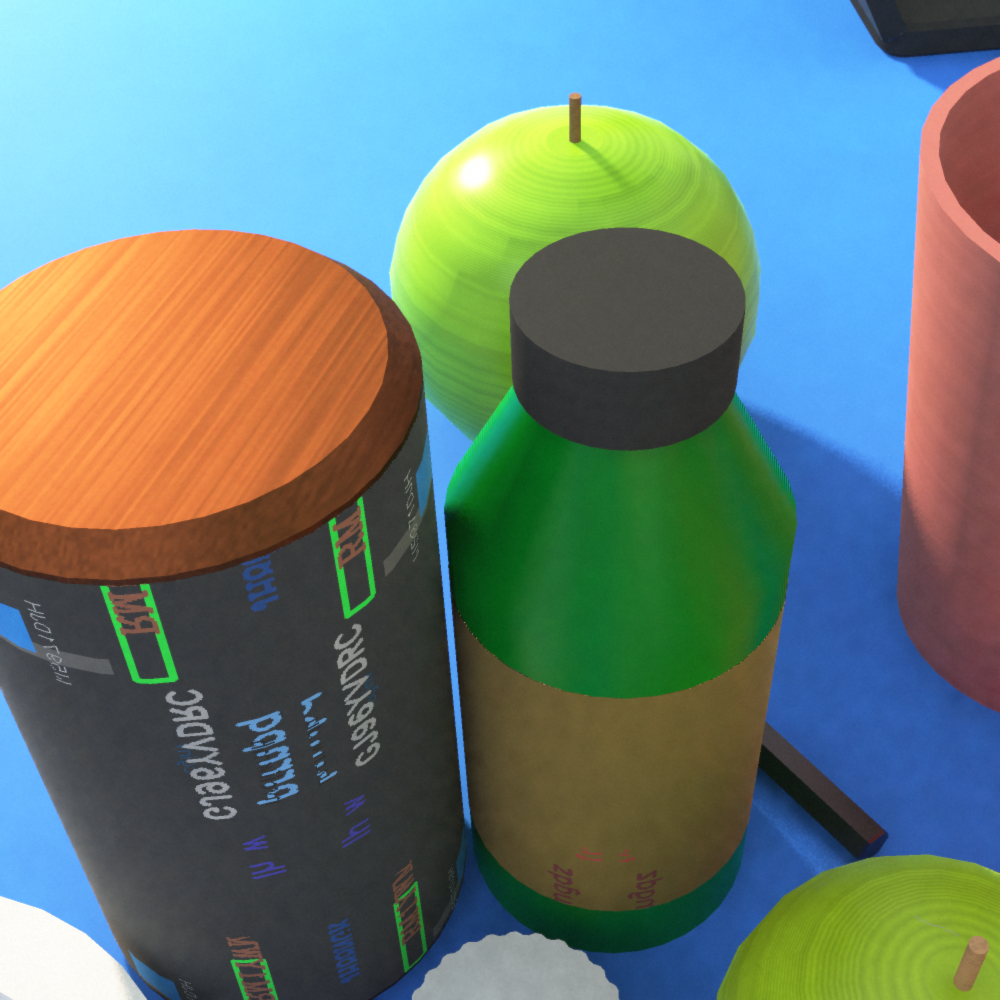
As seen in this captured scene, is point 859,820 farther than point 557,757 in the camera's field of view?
Yes

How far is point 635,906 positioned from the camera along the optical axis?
0.798ft

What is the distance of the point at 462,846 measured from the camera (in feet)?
0.842

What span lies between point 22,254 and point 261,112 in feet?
0.311

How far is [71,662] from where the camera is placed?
174mm

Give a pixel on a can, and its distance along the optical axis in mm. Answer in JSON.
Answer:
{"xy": [231, 610], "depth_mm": 168}

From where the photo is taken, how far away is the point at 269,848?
0.669 ft

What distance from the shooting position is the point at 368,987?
242 mm

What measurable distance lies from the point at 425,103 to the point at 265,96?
0.053 metres

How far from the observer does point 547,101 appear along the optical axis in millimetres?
459

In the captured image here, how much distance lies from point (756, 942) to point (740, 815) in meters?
0.036

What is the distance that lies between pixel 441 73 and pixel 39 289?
30.4cm

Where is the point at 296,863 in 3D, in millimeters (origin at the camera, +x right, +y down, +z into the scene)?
(-29, 52, 208)

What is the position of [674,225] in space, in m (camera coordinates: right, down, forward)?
(0.035, -0.055, 0.291)

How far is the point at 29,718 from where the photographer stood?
193 mm

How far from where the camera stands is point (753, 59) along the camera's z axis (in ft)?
1.553

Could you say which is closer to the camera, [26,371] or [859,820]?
[26,371]

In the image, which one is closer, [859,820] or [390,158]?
[859,820]
